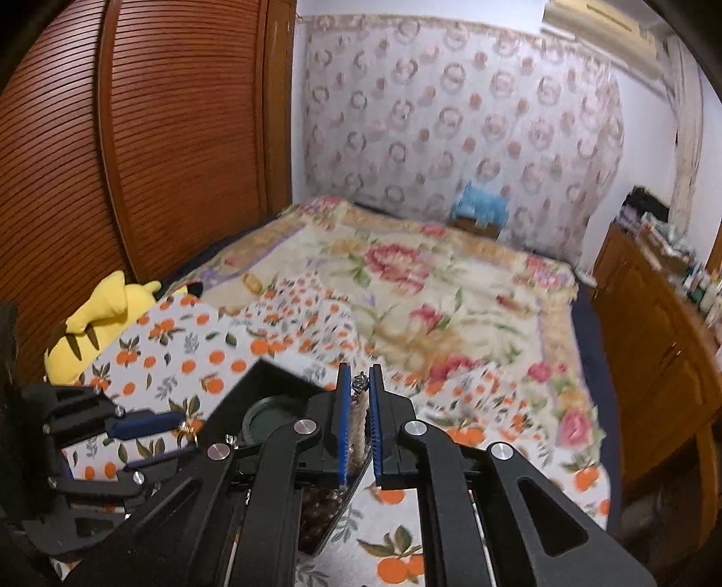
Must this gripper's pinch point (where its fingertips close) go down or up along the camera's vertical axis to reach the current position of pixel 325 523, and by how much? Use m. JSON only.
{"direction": "down", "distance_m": 0.122}

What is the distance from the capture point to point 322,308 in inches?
26.72

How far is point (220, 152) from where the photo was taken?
34.41 inches

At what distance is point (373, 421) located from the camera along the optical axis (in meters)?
0.09

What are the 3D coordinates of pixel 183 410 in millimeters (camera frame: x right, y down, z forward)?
(-194, 116, 245)

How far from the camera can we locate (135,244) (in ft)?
2.19

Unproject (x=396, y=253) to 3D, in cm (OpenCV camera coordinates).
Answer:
(14.5, -20.0, 108.5)

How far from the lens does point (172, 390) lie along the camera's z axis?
0.26 m

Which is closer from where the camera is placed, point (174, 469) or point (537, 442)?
point (174, 469)

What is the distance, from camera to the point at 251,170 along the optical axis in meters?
1.07

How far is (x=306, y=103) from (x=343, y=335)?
1998 millimetres

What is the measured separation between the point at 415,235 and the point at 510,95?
4.036ft

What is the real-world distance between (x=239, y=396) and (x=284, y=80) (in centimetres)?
214.5

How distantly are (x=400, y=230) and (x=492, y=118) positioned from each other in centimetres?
108.1

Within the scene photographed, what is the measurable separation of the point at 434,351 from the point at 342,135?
1790 mm

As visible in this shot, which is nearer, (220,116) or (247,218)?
(220,116)

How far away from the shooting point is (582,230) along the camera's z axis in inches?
55.33

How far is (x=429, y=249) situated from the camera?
44.59 inches

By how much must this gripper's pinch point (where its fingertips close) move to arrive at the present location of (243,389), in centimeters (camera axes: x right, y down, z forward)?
(-10.6, 4.0, 9.9)

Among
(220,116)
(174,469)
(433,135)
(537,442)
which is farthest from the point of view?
(433,135)

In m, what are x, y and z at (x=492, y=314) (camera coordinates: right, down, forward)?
(0.430, 0.031, 0.826)

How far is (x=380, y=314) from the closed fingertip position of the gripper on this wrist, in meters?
0.67

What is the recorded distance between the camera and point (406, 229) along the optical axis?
1.25 m

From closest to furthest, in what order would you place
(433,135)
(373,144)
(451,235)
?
(451,235), (433,135), (373,144)

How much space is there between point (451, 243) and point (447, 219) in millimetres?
823

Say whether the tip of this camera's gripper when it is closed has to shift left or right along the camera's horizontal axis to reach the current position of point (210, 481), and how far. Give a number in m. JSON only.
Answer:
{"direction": "left", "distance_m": 0.039}

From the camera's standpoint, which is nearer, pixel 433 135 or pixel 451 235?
pixel 451 235
